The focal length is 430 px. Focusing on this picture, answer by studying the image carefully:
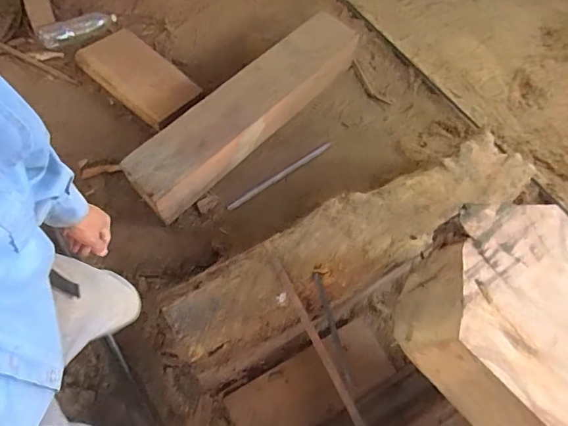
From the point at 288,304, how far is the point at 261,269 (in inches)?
4.57

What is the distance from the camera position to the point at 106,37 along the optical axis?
5.361 feet

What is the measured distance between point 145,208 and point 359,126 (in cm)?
88.1

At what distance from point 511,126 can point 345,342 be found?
1.10 metres

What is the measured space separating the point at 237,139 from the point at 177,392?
77.7 cm

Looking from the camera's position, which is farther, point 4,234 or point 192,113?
point 192,113

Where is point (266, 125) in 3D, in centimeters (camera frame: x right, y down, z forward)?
(-6.3, -31.5, 156.0)

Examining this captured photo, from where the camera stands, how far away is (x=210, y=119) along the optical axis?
1444 mm

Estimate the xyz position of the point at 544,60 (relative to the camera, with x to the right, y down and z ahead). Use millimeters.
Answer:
(1080, -634, 1789)

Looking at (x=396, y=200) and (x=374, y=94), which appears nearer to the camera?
(x=396, y=200)

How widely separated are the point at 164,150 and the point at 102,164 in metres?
0.27

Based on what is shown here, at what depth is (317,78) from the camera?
1457mm

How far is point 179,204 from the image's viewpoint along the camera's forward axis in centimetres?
139.9

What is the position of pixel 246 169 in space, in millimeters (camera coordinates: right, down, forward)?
(-138, -159, 1573)

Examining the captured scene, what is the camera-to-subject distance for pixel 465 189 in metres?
1.30

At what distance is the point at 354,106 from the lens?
1.74m

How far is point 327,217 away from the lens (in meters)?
1.24

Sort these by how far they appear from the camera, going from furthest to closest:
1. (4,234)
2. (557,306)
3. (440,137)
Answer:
(440,137), (557,306), (4,234)

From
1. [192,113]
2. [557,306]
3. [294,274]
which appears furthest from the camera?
[192,113]

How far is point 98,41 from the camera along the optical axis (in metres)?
1.63

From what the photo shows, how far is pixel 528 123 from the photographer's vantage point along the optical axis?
170.2 cm

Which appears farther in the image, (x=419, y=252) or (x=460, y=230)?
(x=419, y=252)

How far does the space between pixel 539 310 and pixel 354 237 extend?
0.48 meters
